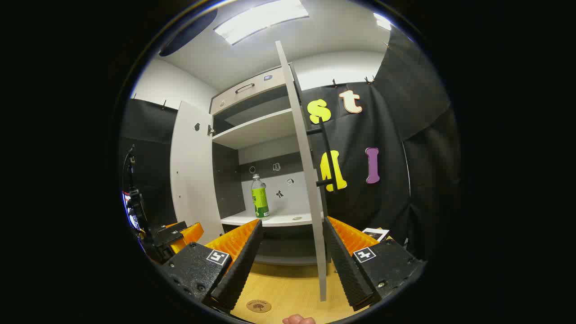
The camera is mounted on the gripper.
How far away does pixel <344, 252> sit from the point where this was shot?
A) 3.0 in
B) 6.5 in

A

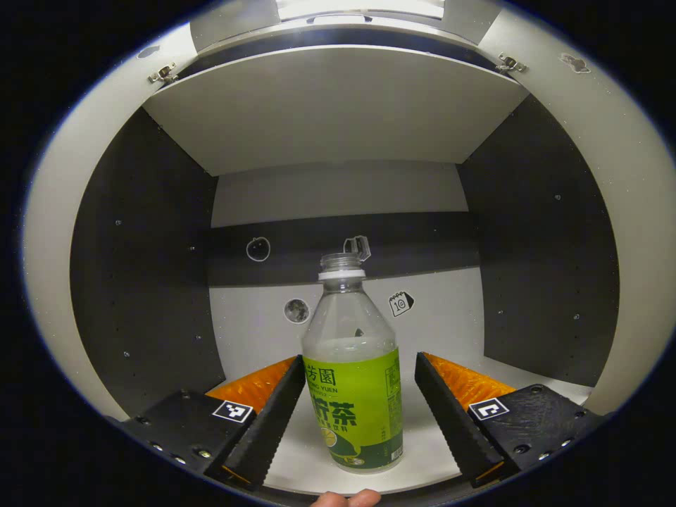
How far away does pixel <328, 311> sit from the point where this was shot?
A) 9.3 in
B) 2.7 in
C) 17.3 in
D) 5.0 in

D

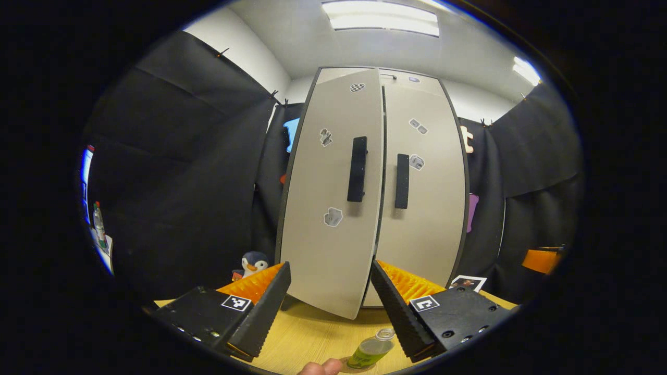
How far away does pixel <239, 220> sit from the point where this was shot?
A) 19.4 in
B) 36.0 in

B

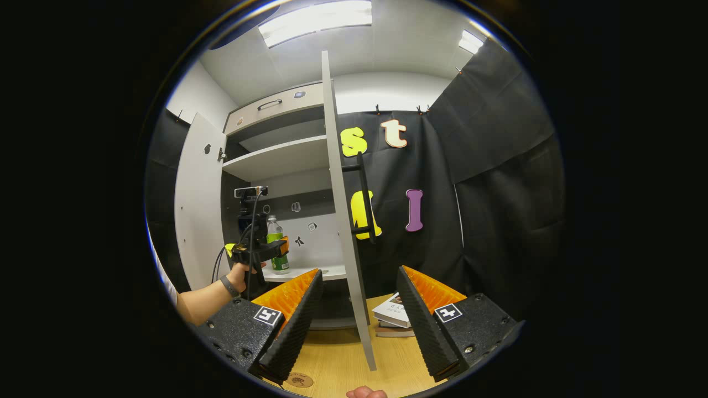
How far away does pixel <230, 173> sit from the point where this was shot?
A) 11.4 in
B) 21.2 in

B

